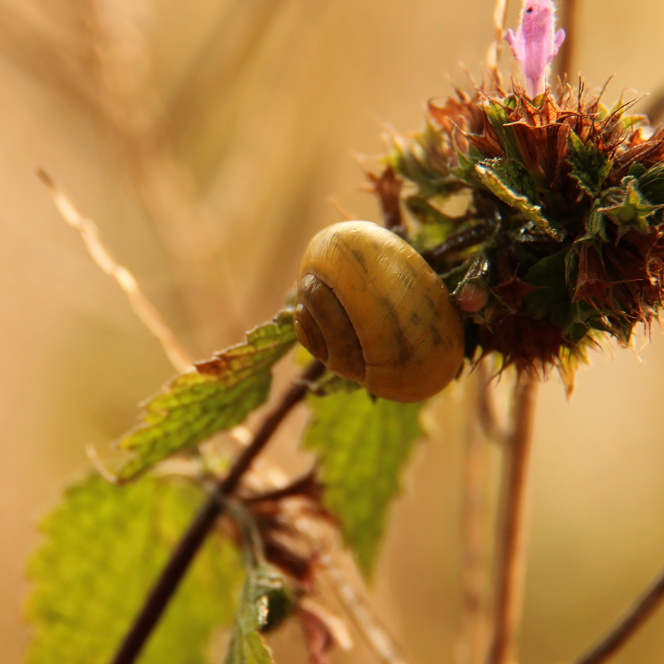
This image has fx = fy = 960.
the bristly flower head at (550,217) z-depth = 8.0 cm
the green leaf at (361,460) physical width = 1.2 cm
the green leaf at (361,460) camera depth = 11.1 cm
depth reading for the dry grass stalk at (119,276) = 10.3 cm
